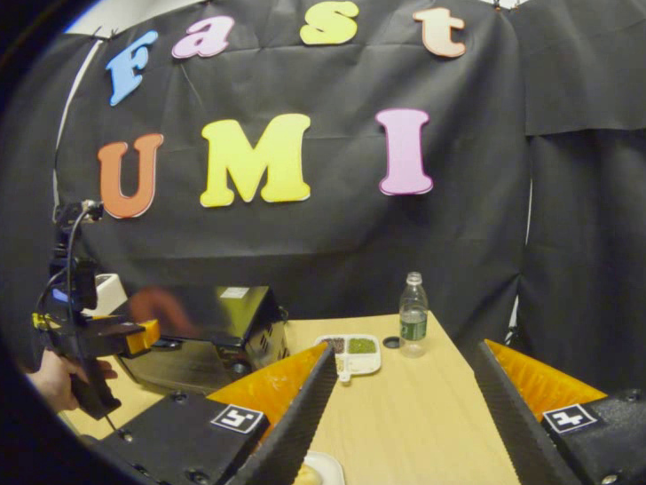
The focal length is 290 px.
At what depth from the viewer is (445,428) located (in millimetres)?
335

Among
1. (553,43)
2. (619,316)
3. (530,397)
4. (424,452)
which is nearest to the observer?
(530,397)

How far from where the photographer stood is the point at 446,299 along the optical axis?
0.851 m

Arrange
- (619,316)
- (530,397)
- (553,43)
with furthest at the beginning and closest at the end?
1. (553,43)
2. (619,316)
3. (530,397)

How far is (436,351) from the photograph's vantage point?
1.769 feet

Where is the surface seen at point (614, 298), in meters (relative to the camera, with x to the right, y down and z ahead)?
(0.689, 0.168, 0.401)

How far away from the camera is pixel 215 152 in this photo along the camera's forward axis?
78.8 centimetres

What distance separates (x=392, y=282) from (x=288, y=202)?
0.413 m

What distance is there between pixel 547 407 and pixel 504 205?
2.936ft

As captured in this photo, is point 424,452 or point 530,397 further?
point 424,452

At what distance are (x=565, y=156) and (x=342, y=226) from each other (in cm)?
71.7

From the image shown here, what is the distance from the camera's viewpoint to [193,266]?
0.832m

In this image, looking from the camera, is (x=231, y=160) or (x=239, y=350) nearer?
(x=239, y=350)

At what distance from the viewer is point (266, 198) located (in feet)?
2.667

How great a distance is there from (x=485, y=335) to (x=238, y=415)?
107.0cm

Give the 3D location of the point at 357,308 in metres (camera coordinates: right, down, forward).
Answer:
(0.099, 0.233, 0.858)

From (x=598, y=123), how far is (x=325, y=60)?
841 mm

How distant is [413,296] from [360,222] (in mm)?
349

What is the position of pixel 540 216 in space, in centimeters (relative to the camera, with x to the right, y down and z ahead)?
(67.7, -9.6, 69.9)

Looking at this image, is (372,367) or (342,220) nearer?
(372,367)

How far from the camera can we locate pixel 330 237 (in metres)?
0.818

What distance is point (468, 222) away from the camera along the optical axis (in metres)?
0.808

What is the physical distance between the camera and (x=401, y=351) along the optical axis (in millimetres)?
551
